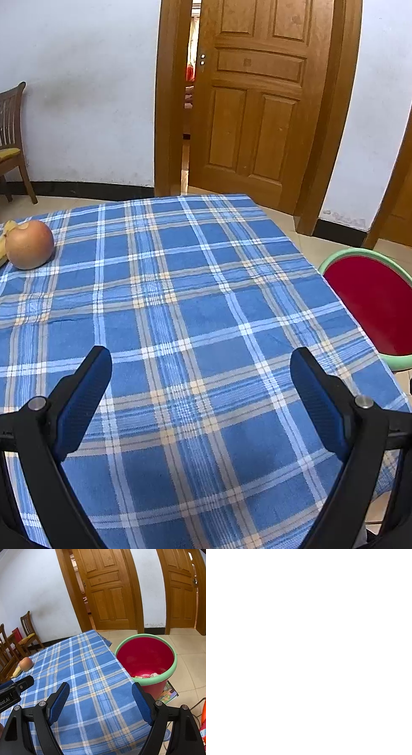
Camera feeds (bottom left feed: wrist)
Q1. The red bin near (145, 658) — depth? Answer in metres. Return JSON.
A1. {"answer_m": 0.458}

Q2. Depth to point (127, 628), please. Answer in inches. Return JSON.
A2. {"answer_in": 64.1}

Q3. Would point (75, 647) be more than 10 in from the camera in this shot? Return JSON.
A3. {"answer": true}

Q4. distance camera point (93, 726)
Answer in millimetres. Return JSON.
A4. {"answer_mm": 158}

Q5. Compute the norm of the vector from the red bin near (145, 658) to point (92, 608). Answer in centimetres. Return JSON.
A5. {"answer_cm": 149.8}

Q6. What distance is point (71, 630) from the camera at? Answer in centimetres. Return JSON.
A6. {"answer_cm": 160.0}

